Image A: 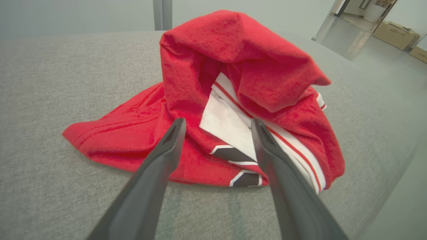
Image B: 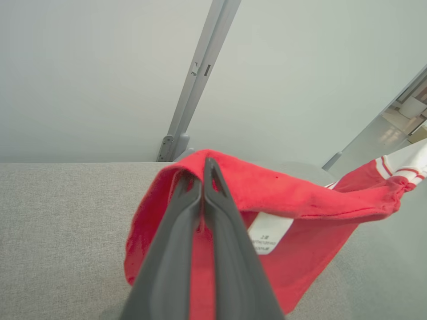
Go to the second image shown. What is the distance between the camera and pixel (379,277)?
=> 456 mm.
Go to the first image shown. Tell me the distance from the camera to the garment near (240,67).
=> 135 mm.
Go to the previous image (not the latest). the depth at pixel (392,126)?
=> 292 mm.
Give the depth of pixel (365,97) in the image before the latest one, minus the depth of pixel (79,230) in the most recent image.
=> 68 mm.
